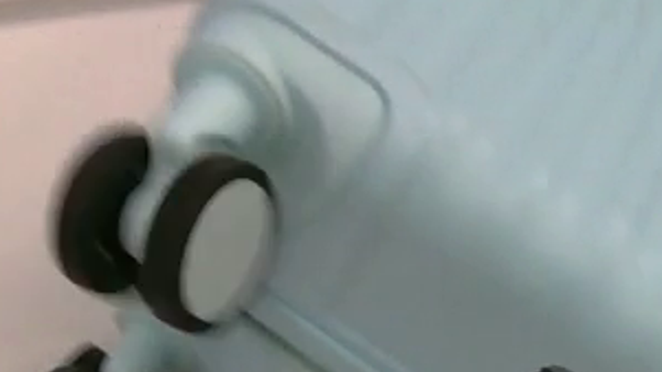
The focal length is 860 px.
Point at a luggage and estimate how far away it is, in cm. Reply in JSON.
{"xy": [627, 86], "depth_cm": 31.5}
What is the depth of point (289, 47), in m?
0.278
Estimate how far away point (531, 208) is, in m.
0.277
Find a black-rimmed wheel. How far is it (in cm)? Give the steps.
Position in the image: (89, 252)
Opposite edges: (90, 290), (108, 133)
Apparent size = √((108 − 90)² + (290 − 133)²) = 158 px
True size ≈ 4.9 cm
Depth = focal length × true size ÷ apparent size = 860 × 4.9 ÷ 158 = 26.7 cm
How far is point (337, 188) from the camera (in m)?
0.281
